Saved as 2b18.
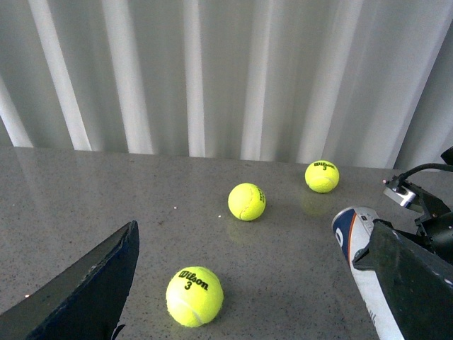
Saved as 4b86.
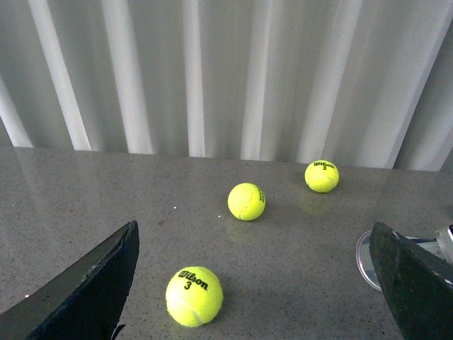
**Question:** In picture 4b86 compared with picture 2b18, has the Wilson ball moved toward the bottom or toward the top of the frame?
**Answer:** toward the bottom

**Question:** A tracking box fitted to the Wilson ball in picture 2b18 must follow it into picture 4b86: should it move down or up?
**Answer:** down

